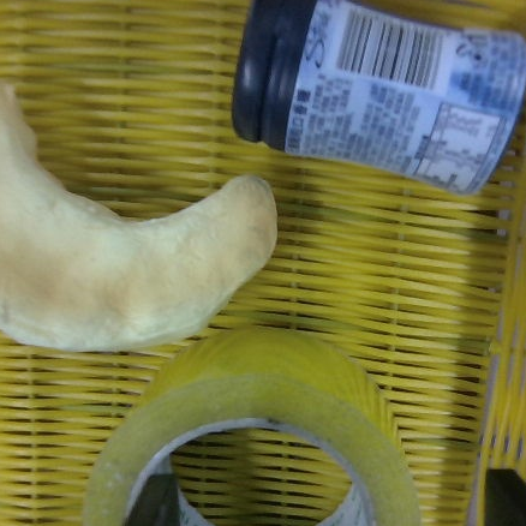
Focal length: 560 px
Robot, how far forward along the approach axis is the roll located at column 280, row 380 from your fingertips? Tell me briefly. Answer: 1.3 cm in the pointing direction.
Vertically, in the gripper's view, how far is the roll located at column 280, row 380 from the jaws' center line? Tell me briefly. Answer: 2.9 cm up in the tool frame.
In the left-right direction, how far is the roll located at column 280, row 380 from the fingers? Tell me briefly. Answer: Just about 1.4 cm left.
